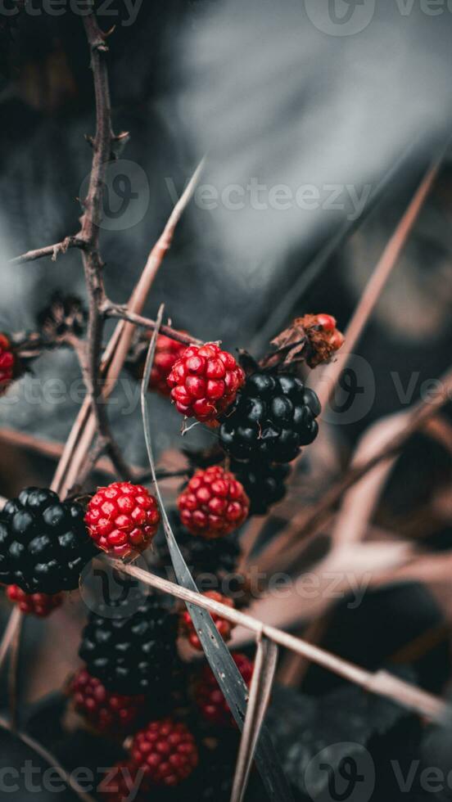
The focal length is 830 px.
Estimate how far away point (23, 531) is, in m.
0.150
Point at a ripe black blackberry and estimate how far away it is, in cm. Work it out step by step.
Position in the image: (132, 646)
Endpoints: (99, 606), (169, 692)
Span in the image = sqrt((169 - 99)**2 + (692 - 606)**2) = 111 px
Physical span ~ 2.2 cm
Distance = focal length * physical span / span in the image = 830 * 2.2 / 111 = 16.5 cm
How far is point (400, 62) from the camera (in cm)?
23.0
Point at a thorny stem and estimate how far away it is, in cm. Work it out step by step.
Position in the image: (93, 237)
Endpoints: (93, 15), (123, 476)
Span in the image = sqrt((123 - 93)**2 + (476 - 15)**2) = 462 px
Physical span ~ 8.4 cm
Distance = focal length * physical span / span in the image = 830 * 8.4 / 462 = 15.1 cm
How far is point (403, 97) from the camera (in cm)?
23.6
